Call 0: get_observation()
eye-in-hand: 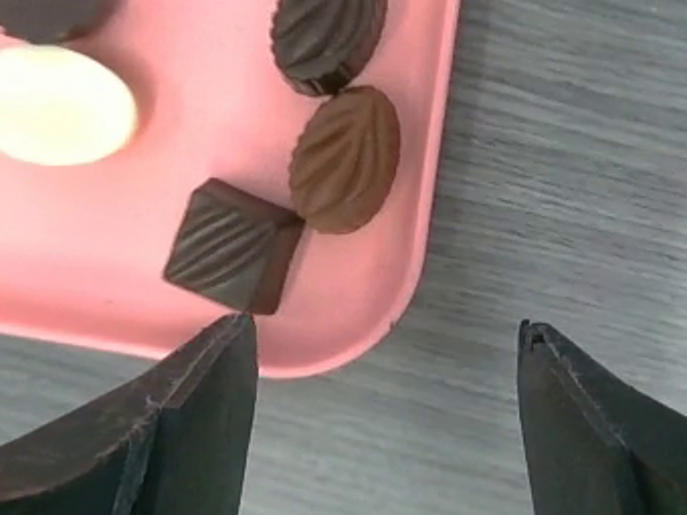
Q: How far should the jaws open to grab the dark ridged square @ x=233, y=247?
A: The real width of the dark ridged square @ x=233, y=247 is roughly 1.0 inches.
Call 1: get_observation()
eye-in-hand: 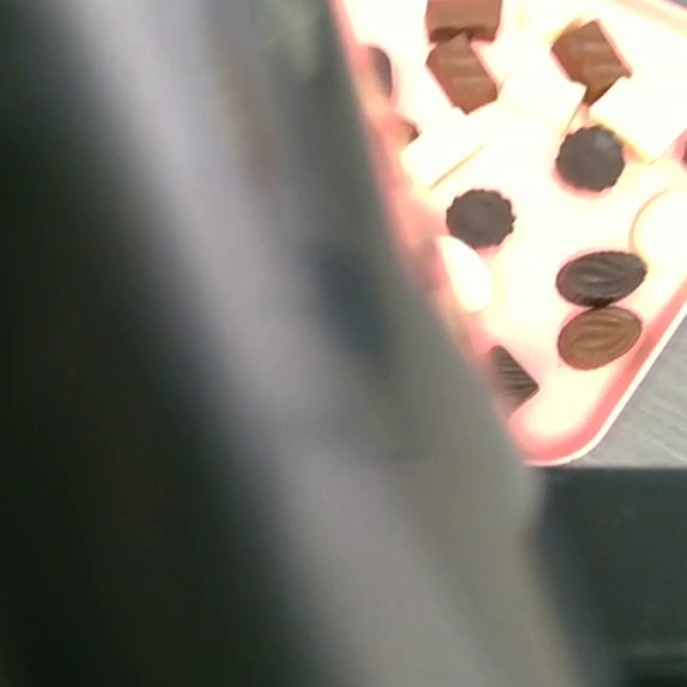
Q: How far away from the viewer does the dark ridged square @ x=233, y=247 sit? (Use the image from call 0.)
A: Looking through the camera, the dark ridged square @ x=233, y=247 is about 7.2 inches away.
